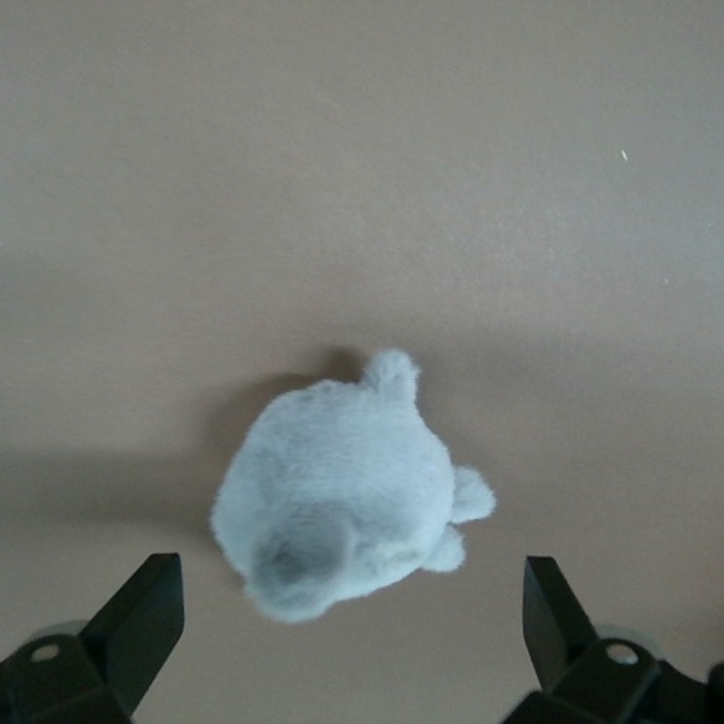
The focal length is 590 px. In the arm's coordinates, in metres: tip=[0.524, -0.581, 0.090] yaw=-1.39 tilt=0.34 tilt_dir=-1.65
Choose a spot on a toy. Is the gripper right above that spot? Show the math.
Toy: pixel (340, 500)
Going straight down, the gripper lands at: (334, 553)
Gap right in the picture ≈ 0.004 m
Gap up in the picture ≈ 0.013 m
Picture right, in the arm's axes = (cos(yaw), sin(yaw)) = (cos(-1.39), sin(-1.39)) = (0.180, -0.984)
Picture up, in the arm's axes = (-sin(yaw), cos(yaw)) = (0.984, 0.180)
Move = gap right × picture right + gap up × picture up = 0.004 × (0.180, -0.984) + 0.013 × (0.984, 0.180) = (0.014, -0.002) m
Goal = tip + move = (0.524, -0.581) + (0.014, -0.002) = (0.538, -0.583) m
Length of the move = √(0.014² + (-0.002)²) = 0.014 m
Lined up (within 0.02 m)? 0.014 < 0.02, so yes
